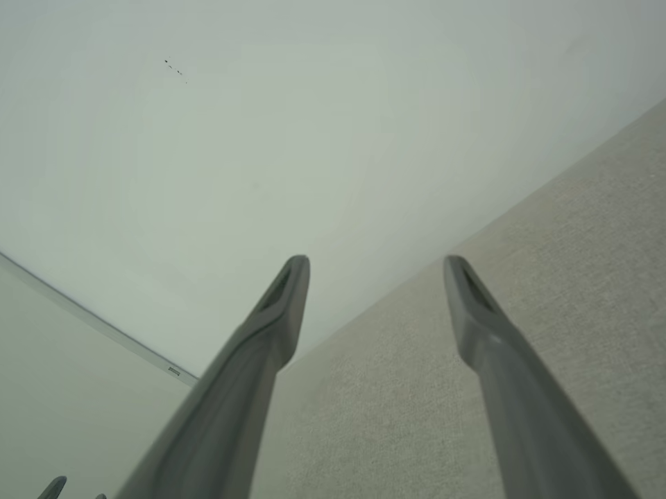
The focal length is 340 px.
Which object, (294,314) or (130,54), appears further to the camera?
(130,54)

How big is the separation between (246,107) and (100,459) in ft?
3.30

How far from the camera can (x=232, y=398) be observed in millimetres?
69

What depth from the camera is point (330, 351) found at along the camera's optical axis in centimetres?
56.1

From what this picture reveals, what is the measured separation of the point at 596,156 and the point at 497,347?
37.9cm

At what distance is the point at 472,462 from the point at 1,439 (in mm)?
1237

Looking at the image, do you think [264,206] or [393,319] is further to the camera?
[264,206]

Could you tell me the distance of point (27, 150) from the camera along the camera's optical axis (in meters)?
0.78

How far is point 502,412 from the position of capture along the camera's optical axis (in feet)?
0.21

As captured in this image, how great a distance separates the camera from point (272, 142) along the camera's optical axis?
0.63 m

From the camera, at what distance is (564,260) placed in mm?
264

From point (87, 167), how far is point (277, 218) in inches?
16.73

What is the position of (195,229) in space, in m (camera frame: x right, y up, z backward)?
(-0.302, 0.044, -0.787)

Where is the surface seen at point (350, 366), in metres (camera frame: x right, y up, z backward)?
(0.023, -0.156, -0.452)

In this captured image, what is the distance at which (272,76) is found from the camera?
0.56 meters

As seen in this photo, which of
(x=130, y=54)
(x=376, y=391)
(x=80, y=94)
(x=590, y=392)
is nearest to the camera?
(x=590, y=392)

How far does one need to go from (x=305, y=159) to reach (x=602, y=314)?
1.722 ft

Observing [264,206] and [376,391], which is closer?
[376,391]

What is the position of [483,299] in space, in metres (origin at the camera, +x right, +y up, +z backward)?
(0.038, -0.013, -0.083)

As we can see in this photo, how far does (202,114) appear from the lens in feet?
2.08

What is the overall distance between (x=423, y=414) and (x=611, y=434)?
5.78 inches

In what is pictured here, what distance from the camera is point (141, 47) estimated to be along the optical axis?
0.59m

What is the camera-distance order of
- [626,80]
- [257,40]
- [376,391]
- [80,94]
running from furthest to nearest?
[80,94] → [257,40] → [626,80] → [376,391]
